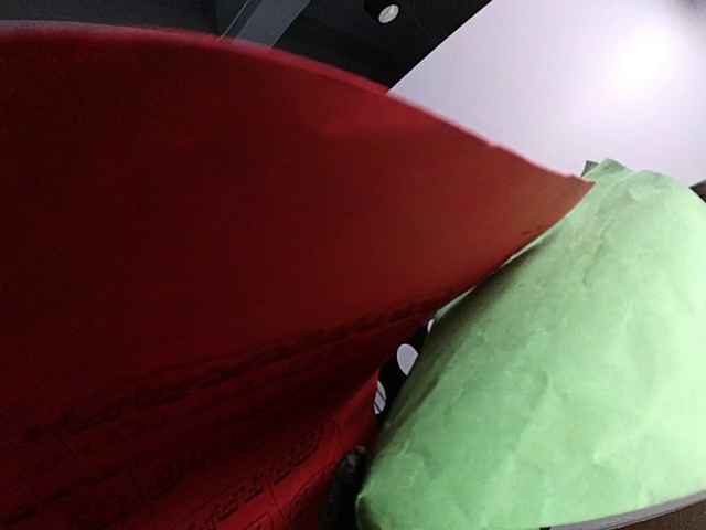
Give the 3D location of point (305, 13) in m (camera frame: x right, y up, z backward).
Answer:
(-0.400, 1.788, -2.081)

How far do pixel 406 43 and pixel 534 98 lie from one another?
2.627 meters

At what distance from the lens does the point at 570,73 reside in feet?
1.417

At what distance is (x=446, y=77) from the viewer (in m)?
0.537

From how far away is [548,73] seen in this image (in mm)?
449

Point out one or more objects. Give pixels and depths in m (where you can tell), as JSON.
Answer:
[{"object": "wall", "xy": [618, 99], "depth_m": 0.403}, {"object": "red page", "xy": [199, 243]}]

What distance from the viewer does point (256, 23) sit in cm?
175.8

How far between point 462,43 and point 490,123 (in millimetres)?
146

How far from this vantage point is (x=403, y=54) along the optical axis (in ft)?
9.065

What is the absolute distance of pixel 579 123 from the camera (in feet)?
1.455

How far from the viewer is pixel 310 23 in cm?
219.5

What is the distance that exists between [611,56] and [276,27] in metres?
2.074

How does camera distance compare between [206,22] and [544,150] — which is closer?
[544,150]

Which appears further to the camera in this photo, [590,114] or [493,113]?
[493,113]

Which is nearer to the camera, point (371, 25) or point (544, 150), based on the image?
point (544, 150)

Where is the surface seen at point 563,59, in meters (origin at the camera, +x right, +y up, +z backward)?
(0.296, 0.321, -0.431)

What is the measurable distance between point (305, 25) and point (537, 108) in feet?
7.776

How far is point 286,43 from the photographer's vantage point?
7.106ft
